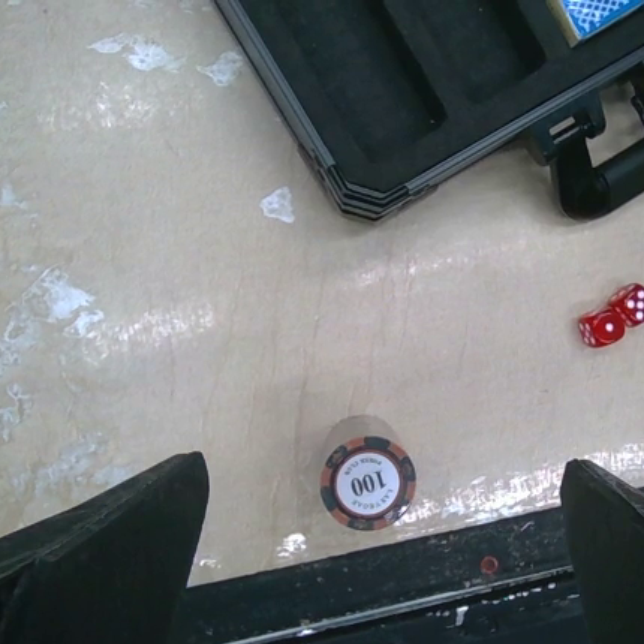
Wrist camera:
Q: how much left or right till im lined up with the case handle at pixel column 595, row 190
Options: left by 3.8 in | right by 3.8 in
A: right by 3.8 in
